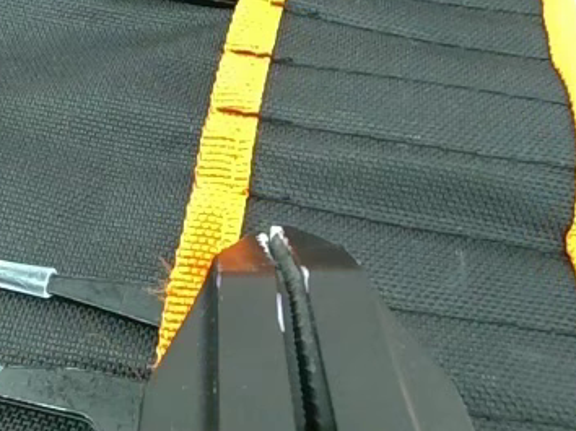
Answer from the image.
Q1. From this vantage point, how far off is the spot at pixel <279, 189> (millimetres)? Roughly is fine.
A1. 117 mm.

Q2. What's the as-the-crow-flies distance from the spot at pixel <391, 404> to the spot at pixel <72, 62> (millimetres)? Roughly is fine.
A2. Estimated: 100 mm.

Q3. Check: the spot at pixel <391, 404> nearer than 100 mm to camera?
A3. Yes.

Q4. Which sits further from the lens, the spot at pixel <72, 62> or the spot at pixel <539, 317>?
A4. The spot at pixel <72, 62>.

